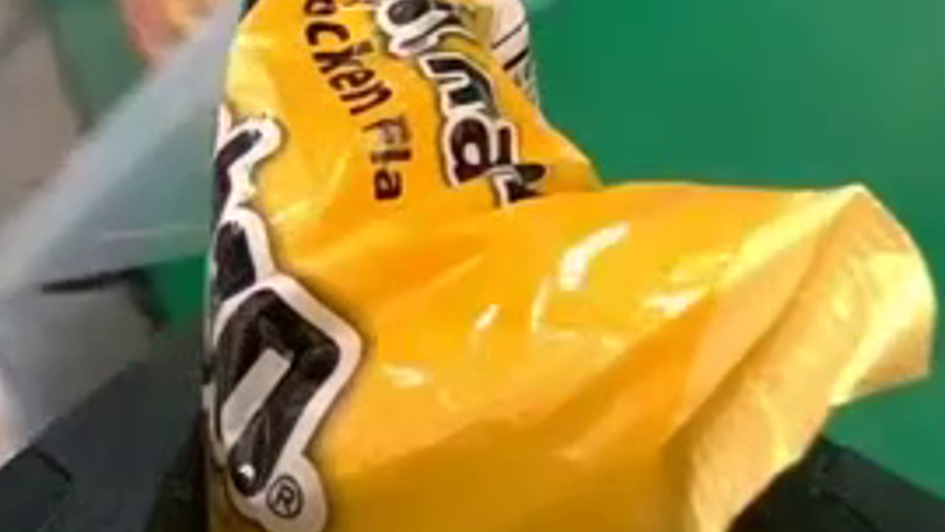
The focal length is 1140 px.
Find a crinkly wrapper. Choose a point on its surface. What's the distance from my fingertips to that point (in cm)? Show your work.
Where the fingertips would meet: pixel (426, 371), depth ≈ 10.9 cm
Crinkly wrapper: pixel (428, 355), depth ≈ 7.1 cm
Ahead = object depth - fingertip depth = 7.1 - 10.9 = -3.8 cm
Right of the fingertips ≈ -0.4 cm
Down from the fingertips ≈ -0.7 cm
Total distance = √(ahead² + right² + down²) = √((-3.8)² + (-0.4)² + (-0.7)²) = 3.9 cm
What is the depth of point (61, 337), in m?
0.578
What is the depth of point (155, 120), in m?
0.323
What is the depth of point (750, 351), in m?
0.068
